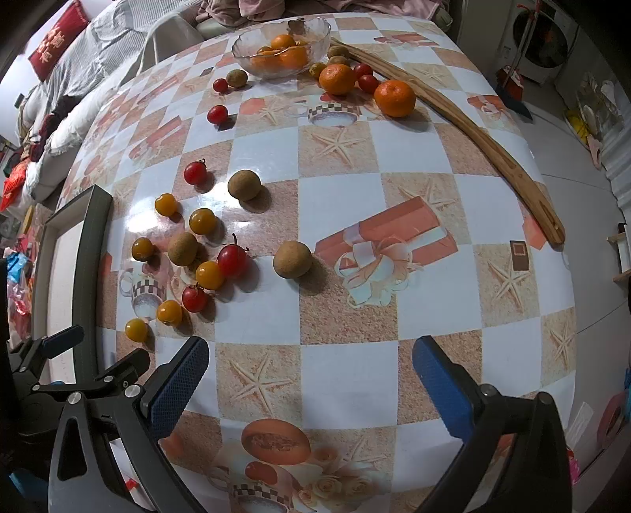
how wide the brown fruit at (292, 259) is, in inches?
0.9 inches.
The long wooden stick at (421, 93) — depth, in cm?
18.0 centimetres.
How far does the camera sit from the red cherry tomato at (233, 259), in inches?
6.4 inches.
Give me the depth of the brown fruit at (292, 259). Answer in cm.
15.1 centimetres.
